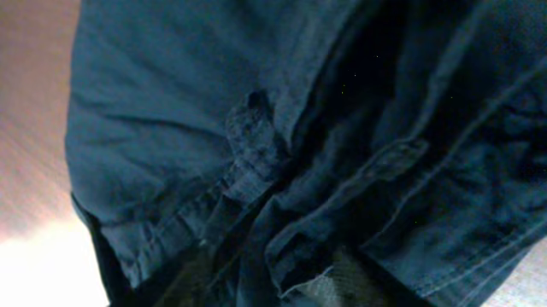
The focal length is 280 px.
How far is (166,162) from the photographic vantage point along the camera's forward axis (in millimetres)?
135

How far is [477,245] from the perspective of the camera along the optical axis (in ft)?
0.31

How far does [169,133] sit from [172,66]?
3.1 cm

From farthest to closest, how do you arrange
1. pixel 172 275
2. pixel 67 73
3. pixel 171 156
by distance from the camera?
pixel 67 73, pixel 171 156, pixel 172 275

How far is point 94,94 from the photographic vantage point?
14.8cm

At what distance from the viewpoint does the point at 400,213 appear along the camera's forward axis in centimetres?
9.5

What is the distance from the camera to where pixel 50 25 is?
30.2 cm

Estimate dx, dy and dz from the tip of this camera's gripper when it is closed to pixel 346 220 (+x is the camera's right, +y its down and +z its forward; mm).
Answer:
(27, -11, 3)

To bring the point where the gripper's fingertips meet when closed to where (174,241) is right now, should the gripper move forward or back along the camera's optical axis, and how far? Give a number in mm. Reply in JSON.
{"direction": "forward", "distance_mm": 27}

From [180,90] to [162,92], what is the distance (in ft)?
0.03

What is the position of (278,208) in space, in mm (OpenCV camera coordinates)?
(3, 20, 98)

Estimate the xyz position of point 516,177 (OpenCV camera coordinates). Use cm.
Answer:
(8.0, 0.8, 8.9)

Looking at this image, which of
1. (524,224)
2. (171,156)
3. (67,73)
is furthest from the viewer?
(67,73)

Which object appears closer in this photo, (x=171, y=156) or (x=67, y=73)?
(x=171, y=156)

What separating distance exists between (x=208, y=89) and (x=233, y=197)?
0.153 ft

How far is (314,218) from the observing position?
0.10m

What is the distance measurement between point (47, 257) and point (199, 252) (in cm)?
41.9

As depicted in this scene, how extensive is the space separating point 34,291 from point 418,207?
0.55m

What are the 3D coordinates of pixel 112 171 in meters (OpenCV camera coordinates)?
(-0.088, 0.011, 0.153)

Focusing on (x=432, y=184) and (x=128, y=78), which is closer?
(x=432, y=184)

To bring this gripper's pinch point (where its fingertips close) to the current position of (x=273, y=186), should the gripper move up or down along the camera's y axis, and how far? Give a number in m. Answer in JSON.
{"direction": "up", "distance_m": 0.023}

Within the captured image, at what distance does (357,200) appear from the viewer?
0.312ft

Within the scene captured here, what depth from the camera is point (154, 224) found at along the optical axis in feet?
0.44

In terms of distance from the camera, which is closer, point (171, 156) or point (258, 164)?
point (258, 164)

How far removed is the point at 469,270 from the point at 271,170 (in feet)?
0.26

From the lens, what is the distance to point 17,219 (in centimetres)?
41.4

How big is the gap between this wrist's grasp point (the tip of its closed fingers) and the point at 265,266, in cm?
0.9
